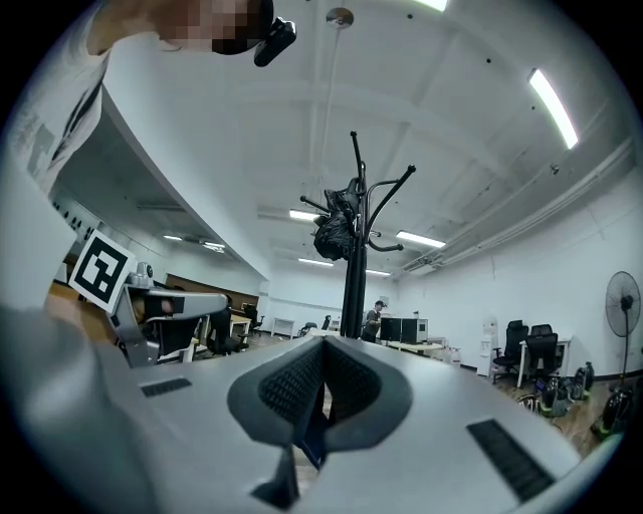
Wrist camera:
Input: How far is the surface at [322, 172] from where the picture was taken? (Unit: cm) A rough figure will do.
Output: about 206 cm
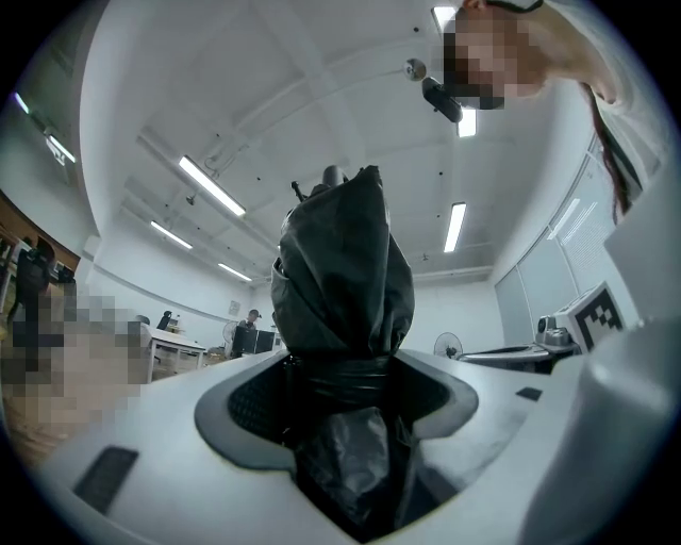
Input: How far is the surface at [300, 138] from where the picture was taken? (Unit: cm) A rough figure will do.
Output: about 215 cm
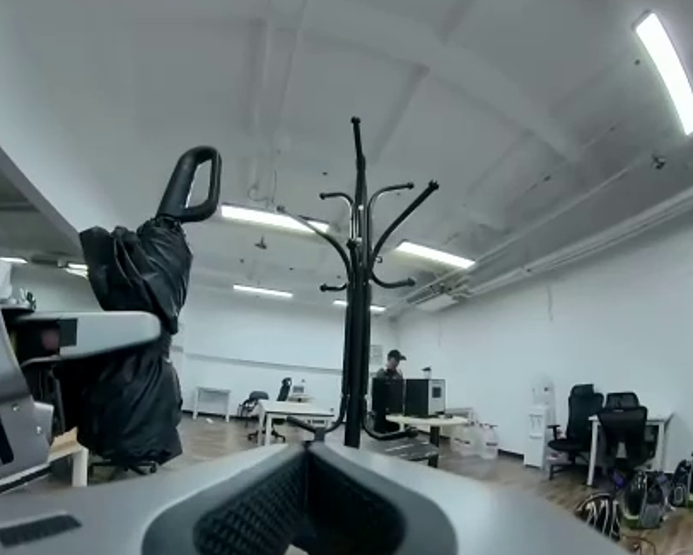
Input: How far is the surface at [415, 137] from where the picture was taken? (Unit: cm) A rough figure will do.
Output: about 301 cm
